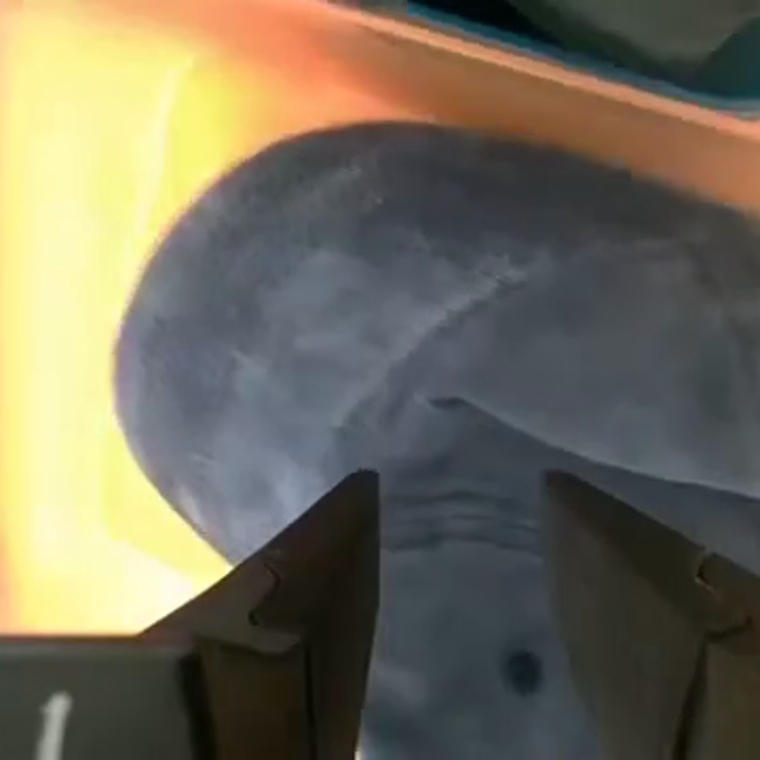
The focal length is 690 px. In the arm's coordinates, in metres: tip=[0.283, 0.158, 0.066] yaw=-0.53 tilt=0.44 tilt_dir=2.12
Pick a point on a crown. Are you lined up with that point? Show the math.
Crown: pixel (448, 452)
Spot straight below the gripper: (477, 492)
Offset right in the picture ≈ -0.005 m
Offset up in the picture ≈ 0.006 m
Picture right, in the arm's axes = (cos(yaw), sin(yaw)) = (cos(-0.53), sin(-0.53)) = (0.863, -0.506)
Picture up, in the arm's axes = (-sin(yaw), cos(yaw)) = (0.506, 0.863)
Move = offset right · picture right + offset up · picture up = -0.005 · (0.863, -0.506) + 0.006 · (0.506, 0.863) = (-0.001, 0.008) m
Goal = tip + move = (0.283, 0.158) + (-0.001, 0.008) = (0.282, 0.166) m
Length of the move = √((-0.001)² + 0.008²) = 0.008 m
Lined up (within 0.02 m)? 0.008 < 0.02, so yes
